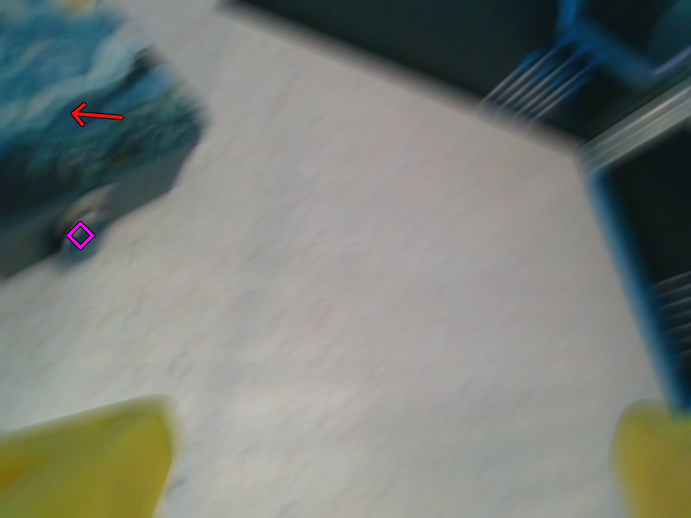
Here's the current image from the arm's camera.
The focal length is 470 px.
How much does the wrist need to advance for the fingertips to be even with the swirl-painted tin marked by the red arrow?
roughly 185mm
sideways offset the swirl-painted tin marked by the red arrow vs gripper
left: 172mm
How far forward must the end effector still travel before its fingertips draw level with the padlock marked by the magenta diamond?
roughly 174mm
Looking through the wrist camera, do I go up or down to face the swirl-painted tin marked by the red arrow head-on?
up
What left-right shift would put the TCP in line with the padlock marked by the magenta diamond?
left: 181mm
